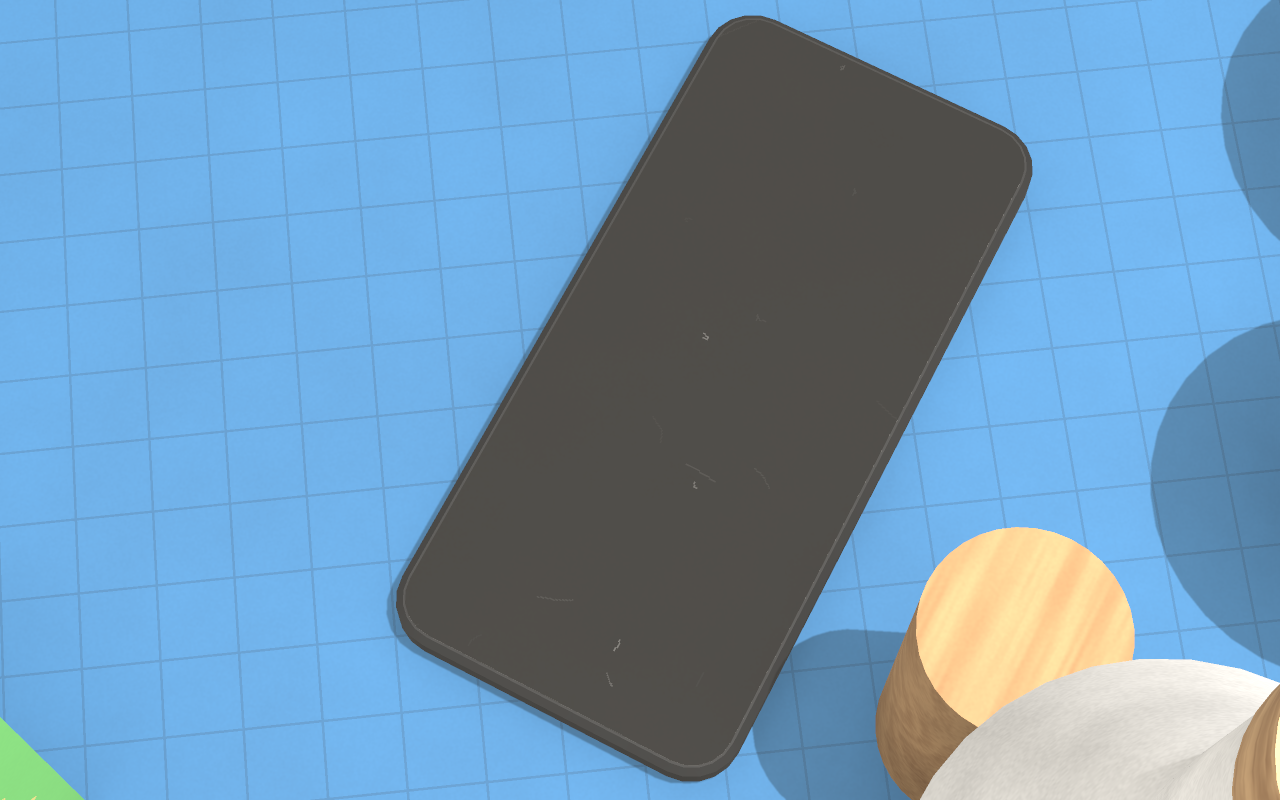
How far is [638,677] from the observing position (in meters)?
0.529

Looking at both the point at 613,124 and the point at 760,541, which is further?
the point at 613,124

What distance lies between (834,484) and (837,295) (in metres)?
0.042

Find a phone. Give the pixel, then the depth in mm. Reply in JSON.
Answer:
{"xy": [715, 397], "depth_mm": 549}

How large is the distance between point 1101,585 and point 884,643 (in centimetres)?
8.5

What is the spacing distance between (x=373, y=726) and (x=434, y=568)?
0.112 ft

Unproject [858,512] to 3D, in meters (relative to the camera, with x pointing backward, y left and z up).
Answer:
(-0.542, -0.045, -0.023)

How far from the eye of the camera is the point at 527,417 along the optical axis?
0.547 m

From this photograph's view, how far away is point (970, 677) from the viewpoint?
1.501ft

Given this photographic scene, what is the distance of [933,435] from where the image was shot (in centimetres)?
55.5

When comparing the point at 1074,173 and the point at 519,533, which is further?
the point at 1074,173

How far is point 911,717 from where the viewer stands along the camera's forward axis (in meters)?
0.486

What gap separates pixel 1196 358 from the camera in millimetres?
561

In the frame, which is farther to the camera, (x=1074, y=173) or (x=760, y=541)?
(x=1074, y=173)

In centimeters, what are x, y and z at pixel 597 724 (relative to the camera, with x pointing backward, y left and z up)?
(-52.6, 0.8, -6.5)

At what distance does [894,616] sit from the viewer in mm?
542

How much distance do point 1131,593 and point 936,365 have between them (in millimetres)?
62

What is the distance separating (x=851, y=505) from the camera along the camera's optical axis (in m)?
0.541
